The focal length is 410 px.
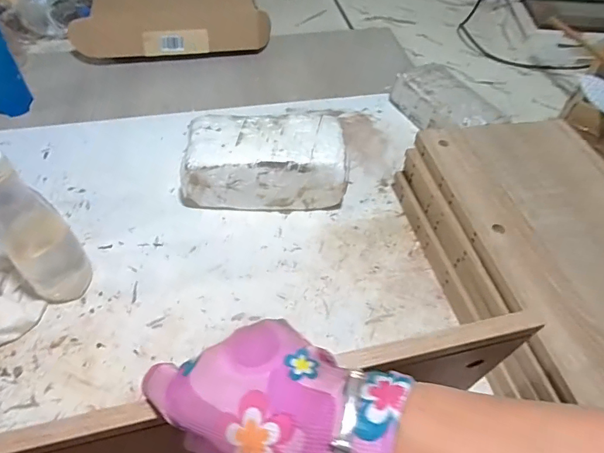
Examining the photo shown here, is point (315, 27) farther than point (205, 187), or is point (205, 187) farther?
point (315, 27)

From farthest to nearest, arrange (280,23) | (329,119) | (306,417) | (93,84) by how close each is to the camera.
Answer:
1. (280,23)
2. (93,84)
3. (329,119)
4. (306,417)

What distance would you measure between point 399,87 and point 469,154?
29.0 centimetres

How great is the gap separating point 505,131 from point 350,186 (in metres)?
0.241

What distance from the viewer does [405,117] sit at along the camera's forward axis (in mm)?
830

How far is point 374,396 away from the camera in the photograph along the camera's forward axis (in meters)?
0.195

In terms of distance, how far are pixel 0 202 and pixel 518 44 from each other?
3.817 feet

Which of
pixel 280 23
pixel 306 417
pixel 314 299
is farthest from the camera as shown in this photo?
pixel 280 23

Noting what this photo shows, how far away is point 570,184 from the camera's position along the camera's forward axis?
569 mm

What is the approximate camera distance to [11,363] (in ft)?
1.544

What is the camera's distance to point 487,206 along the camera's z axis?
52.2 centimetres

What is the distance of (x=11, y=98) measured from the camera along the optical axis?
773 mm

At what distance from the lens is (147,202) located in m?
0.647

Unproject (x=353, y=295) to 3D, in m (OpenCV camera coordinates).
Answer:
(0.068, 0.094, 0.566)

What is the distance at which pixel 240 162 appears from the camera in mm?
572

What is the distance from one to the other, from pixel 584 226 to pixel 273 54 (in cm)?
70.0

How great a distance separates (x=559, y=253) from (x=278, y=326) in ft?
1.323

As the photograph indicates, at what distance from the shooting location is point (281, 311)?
53.9cm

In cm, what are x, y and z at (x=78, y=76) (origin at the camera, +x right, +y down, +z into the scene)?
(-46.6, -31.2, 81.2)

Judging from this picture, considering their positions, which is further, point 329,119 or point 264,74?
point 264,74

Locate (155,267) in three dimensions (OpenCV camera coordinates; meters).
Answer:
(-0.212, 0.060, 0.571)

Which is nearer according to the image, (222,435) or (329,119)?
(222,435)

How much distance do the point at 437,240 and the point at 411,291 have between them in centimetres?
7.9
